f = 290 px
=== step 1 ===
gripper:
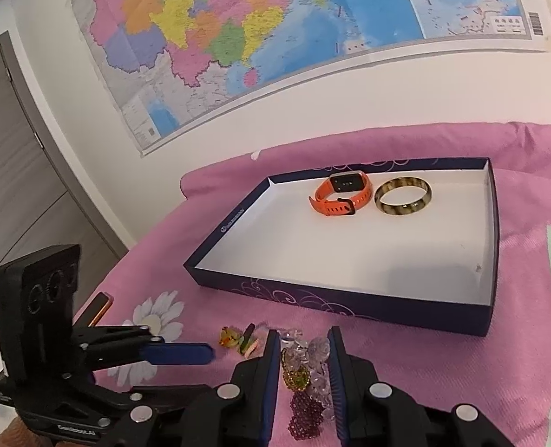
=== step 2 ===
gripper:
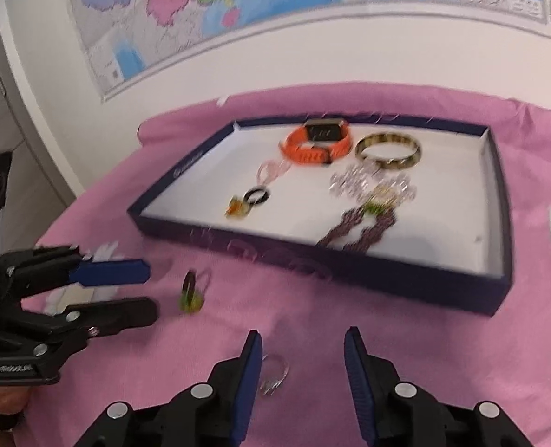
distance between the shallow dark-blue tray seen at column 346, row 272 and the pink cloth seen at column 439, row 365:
68 millimetres
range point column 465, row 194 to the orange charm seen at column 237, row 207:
182 millimetres
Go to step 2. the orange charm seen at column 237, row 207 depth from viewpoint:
232 millimetres
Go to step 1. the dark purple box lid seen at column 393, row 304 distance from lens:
158 millimetres
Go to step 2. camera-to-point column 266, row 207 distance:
234 millimetres
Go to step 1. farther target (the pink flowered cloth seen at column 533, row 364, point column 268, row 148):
Point column 268, row 148
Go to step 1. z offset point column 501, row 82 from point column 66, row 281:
62 millimetres
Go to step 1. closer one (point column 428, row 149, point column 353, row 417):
Point column 353, row 417
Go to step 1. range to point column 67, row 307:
167 millimetres
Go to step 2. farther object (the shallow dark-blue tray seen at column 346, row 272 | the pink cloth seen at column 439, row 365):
The shallow dark-blue tray
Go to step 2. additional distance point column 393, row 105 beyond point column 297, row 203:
79 millimetres
